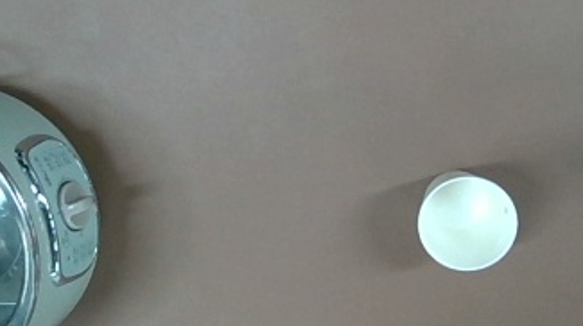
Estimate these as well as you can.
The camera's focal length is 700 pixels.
Estimate the cup at <467, 219>'s real width, not how big it looks in the image.

It's about 7.7 cm across.

